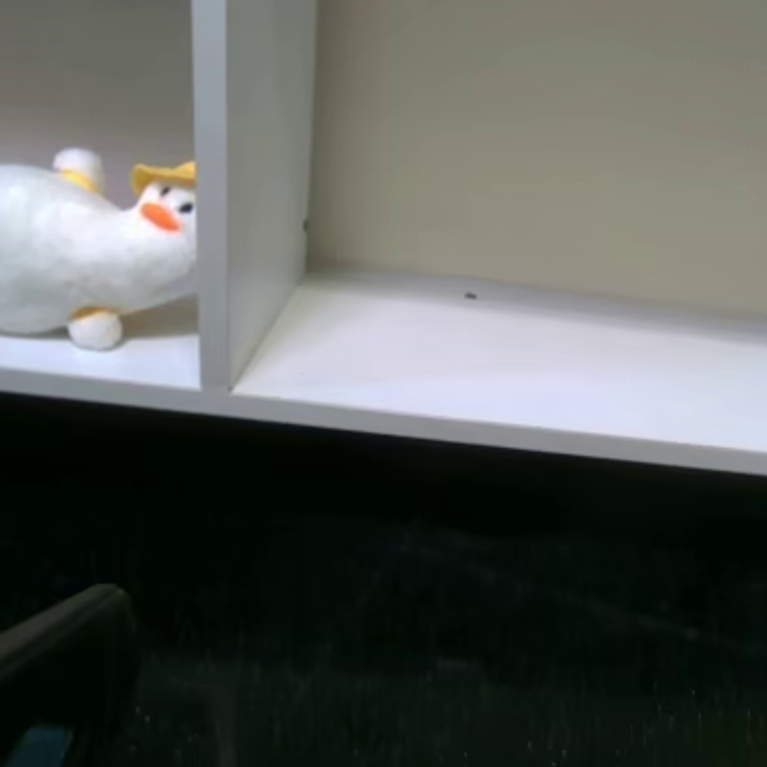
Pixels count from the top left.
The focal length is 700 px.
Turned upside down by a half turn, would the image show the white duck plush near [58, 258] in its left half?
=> no
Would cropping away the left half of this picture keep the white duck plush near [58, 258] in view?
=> no
